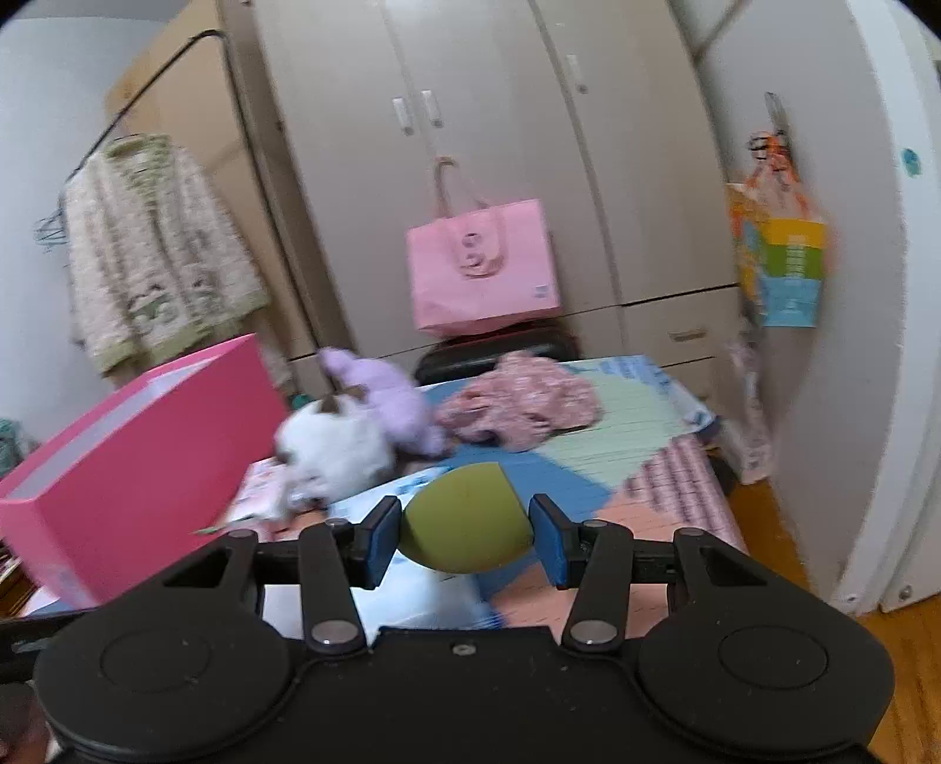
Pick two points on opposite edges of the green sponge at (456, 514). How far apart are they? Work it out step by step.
Actual size ≈ 3.5 cm
Opposite edges: (442, 475), (478, 572)
Apparent size = sqrt((478 - 442)^2 + (572 - 475)^2) = 103 px
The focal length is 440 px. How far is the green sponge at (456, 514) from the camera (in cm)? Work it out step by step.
Depth = focal length * actual size / apparent size = 440 * 3.5 / 103 = 15.0 cm
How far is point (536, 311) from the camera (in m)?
0.902
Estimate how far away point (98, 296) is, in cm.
74.0
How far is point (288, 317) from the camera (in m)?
1.283
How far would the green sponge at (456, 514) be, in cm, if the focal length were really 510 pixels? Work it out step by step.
Depth = focal length * actual size / apparent size = 510 * 3.5 / 103 = 17.3 cm
